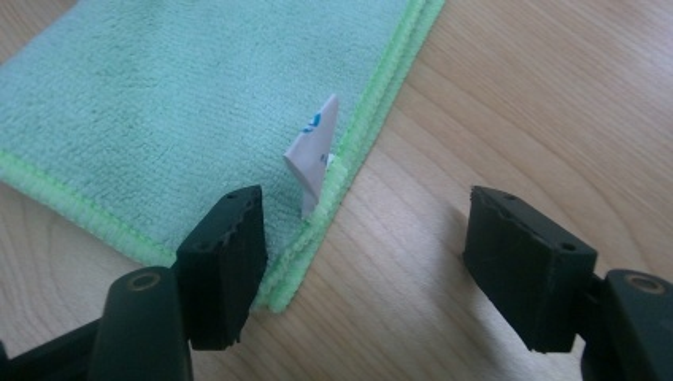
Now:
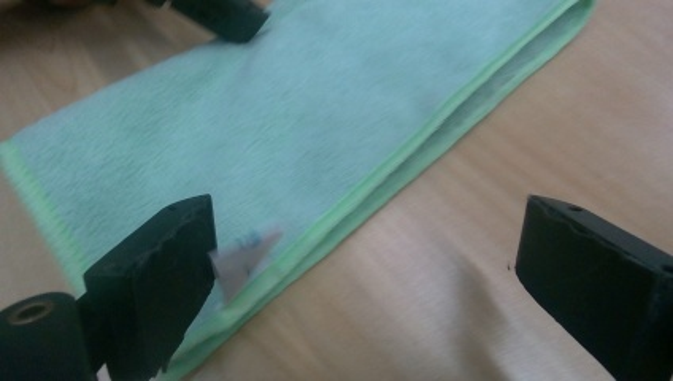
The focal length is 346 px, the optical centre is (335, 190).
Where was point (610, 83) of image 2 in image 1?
out of view
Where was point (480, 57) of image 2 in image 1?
out of view
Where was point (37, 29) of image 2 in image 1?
out of view
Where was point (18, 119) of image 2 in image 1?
out of view
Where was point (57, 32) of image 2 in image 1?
out of view
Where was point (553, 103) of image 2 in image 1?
out of view
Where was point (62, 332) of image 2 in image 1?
on the gripper
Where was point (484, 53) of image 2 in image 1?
out of view
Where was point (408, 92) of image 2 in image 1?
out of view
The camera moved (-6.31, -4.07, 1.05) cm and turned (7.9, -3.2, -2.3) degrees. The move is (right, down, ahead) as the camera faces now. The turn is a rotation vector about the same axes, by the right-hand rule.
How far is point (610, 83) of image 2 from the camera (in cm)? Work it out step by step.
In image 1: out of view, so can't triangulate
Estimated depth ~ 15.5 cm
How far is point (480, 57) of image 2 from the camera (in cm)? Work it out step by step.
In image 1: out of view, so can't triangulate
Estimated depth ~ 15.6 cm
